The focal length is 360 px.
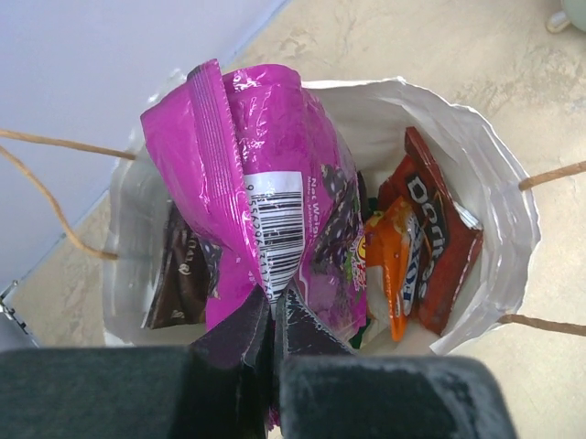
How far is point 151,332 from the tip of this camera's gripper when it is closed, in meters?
0.143

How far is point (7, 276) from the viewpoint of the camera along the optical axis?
0.521 meters

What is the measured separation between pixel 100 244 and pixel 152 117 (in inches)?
18.70

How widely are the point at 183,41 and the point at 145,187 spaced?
1.015 ft

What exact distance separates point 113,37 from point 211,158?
1.249 ft

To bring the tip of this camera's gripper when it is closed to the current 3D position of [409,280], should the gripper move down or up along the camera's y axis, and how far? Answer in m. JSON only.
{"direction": "down", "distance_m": 0.029}

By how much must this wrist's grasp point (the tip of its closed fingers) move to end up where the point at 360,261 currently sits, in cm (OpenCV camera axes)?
(4.6, -0.1, 7.0)

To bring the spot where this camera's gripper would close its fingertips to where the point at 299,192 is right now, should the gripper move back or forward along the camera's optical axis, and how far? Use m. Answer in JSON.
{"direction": "back", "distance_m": 0.028}

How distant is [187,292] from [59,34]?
0.982 feet

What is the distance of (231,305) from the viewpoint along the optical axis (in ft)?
0.458

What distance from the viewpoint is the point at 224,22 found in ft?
1.631

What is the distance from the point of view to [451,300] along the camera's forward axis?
26.2 cm

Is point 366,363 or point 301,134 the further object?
point 301,134

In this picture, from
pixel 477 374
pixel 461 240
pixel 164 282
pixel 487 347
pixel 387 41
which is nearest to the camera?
pixel 477 374

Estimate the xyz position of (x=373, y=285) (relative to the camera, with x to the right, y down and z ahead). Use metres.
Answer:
(0.072, 0.060, 0.338)

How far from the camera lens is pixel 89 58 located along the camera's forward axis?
0.389 m

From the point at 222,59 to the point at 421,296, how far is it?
449 mm

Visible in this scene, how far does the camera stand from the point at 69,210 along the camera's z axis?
522 mm

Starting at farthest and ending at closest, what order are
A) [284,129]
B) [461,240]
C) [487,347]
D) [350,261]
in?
[487,347]
[461,240]
[350,261]
[284,129]

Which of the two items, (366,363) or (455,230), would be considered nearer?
(366,363)

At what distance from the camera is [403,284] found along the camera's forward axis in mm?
330

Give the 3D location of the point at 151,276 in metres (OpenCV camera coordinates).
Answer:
(-0.104, 0.039, 0.253)

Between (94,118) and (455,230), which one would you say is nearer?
(455,230)

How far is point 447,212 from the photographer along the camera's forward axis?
0.295 m

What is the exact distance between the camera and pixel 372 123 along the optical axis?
0.317 metres

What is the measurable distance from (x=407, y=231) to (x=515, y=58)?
13.80 inches

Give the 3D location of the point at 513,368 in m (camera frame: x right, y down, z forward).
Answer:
(0.266, 0.180, 0.435)
